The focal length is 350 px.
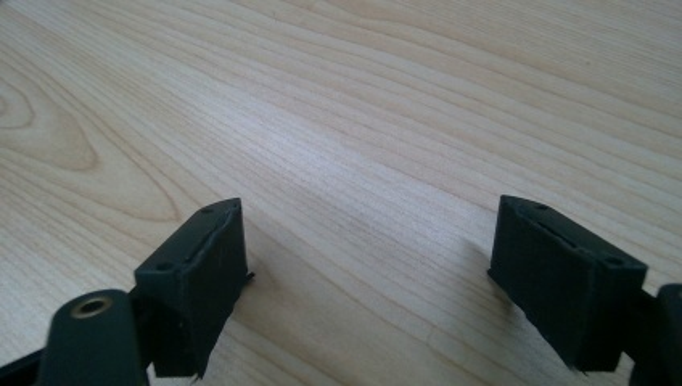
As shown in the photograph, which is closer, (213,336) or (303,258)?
(213,336)

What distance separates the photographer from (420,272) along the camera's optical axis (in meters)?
0.105

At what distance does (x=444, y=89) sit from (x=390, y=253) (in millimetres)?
75

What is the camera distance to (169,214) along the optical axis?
11.4cm

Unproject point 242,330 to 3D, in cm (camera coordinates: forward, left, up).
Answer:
(9.7, 2.7, -3.8)

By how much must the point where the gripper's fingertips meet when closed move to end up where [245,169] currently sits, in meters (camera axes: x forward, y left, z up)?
(0.010, 0.042, 0.015)

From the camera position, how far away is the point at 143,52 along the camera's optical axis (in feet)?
0.501

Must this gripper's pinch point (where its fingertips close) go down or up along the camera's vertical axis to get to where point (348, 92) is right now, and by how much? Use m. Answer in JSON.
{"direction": "up", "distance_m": 0.047}

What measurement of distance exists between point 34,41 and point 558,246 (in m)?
0.215

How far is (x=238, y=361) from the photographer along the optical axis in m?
0.093

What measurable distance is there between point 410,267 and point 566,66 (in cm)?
11.7

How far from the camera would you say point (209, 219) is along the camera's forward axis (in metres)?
0.077

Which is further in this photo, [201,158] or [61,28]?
[61,28]

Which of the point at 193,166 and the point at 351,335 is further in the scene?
the point at 193,166

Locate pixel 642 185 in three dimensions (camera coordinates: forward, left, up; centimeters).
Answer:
(12.1, -10.5, 0.2)

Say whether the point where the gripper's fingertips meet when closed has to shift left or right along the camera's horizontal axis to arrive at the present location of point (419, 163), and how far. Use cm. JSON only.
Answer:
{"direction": "right", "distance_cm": 1.9}

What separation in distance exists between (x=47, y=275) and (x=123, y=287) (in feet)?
0.078

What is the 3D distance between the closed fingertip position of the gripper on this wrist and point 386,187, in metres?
0.013

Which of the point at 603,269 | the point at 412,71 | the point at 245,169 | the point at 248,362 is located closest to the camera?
the point at 603,269

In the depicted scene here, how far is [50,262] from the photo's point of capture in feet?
0.349

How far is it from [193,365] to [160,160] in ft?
0.277

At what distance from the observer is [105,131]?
0.131 m

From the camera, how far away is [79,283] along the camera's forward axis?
103mm

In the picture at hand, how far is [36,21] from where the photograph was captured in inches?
6.42

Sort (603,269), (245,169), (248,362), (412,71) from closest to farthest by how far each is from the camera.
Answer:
1. (603,269)
2. (248,362)
3. (245,169)
4. (412,71)

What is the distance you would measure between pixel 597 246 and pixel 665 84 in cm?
13.2

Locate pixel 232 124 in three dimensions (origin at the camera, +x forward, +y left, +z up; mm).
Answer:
(133, 41, 26)
